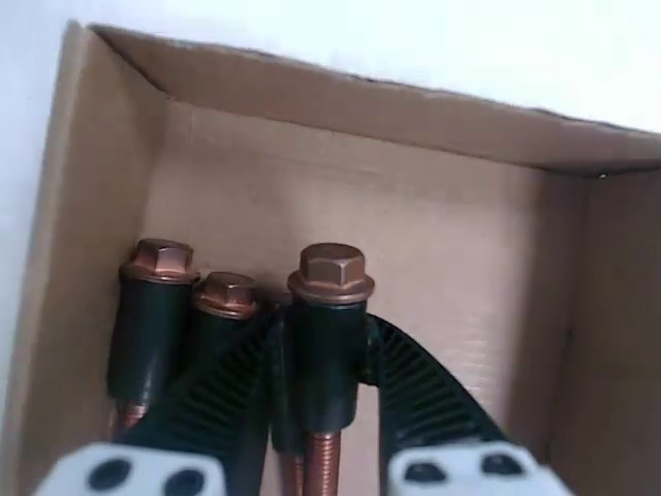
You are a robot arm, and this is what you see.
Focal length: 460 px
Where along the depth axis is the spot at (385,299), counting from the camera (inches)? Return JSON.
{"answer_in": 6.2}

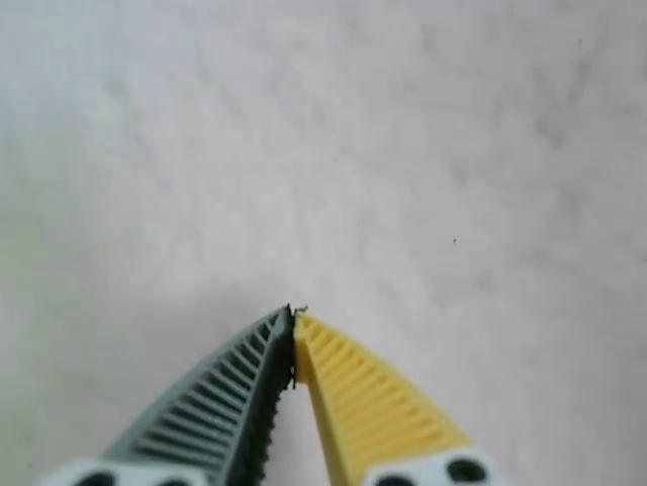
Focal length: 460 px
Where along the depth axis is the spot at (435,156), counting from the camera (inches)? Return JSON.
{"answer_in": 5.8}

